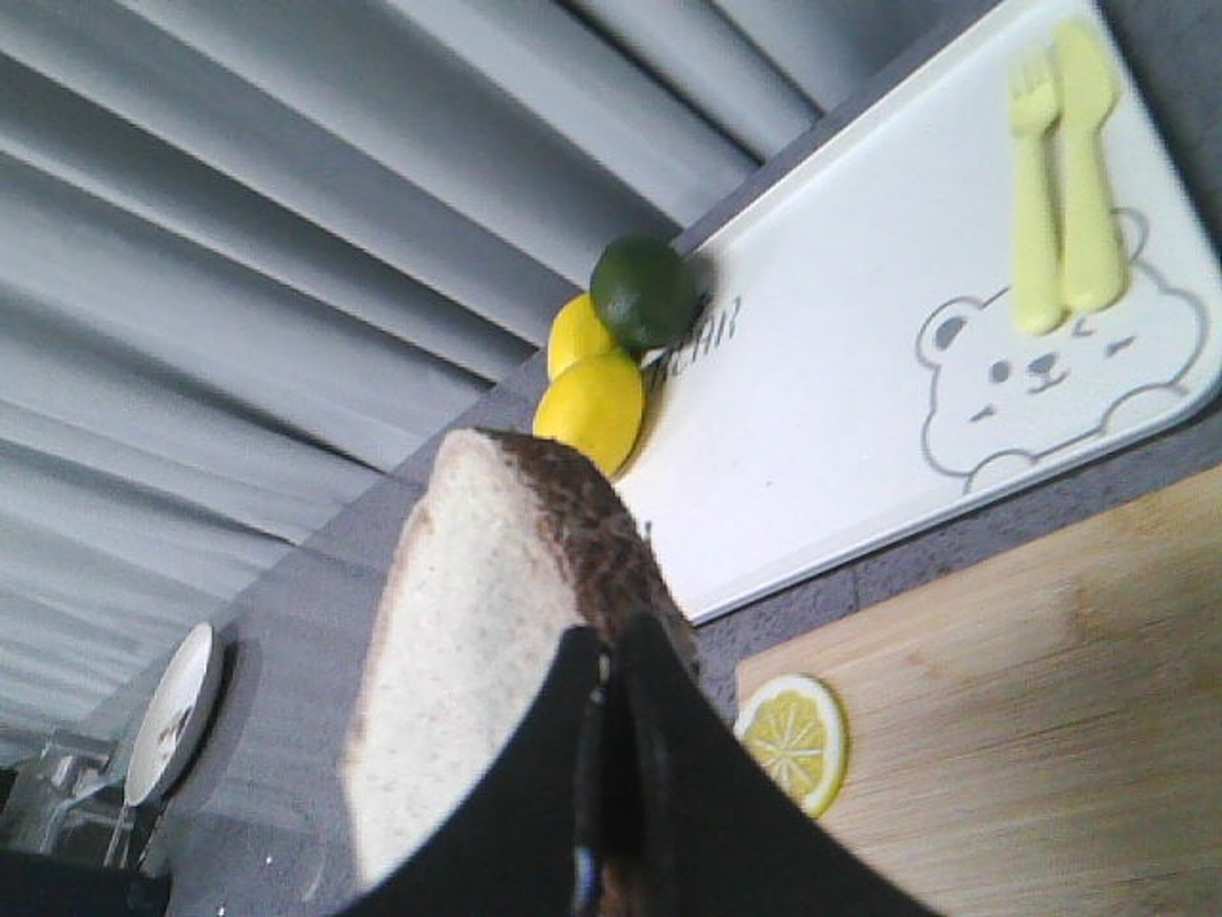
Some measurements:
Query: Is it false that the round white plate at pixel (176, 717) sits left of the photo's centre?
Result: no
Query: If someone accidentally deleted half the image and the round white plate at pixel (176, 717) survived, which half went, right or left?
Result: right
